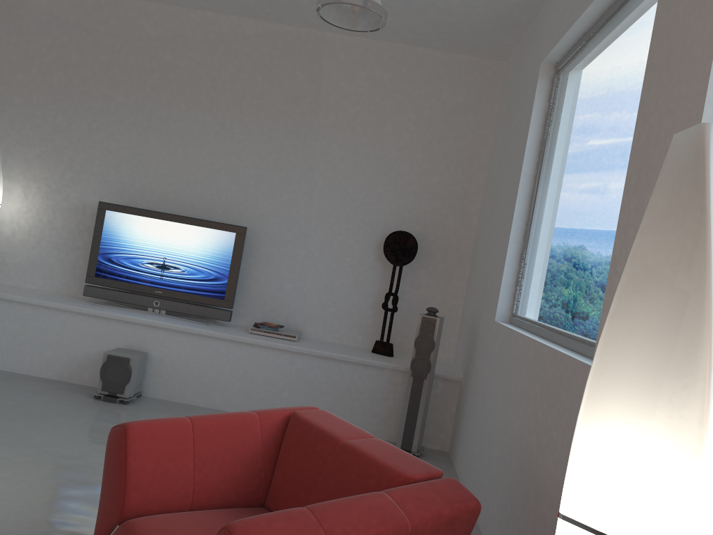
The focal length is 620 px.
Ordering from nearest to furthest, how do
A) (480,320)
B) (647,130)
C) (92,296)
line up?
(647,130) → (480,320) → (92,296)

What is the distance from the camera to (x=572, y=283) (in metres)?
3.18

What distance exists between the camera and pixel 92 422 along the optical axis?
4.34m

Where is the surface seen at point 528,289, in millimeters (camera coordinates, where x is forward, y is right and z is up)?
(4012, 1120, -143)

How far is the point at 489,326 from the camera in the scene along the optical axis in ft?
14.5

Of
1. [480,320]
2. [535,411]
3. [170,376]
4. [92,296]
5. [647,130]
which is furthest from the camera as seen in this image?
[92,296]

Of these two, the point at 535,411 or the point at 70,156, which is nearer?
the point at 535,411

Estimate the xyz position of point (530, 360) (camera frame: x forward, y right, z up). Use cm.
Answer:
(323, 91, -49)

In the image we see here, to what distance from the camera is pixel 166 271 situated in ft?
18.3

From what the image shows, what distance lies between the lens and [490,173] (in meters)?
5.52

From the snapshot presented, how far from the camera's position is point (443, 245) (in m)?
5.76

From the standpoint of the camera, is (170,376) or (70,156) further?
(70,156)

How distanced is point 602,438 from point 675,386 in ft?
0.51

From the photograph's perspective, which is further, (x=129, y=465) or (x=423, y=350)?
(x=423, y=350)

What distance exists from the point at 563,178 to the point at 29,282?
16.1 ft

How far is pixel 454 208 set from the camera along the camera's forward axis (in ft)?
18.9

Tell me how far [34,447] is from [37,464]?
28 cm

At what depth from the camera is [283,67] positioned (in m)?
5.78

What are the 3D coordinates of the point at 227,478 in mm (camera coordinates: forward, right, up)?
(2500, -523, -853)

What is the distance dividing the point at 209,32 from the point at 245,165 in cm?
129

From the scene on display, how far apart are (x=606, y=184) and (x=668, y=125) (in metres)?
1.36

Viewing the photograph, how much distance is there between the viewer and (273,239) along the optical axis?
5.80 metres

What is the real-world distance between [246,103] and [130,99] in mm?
1095
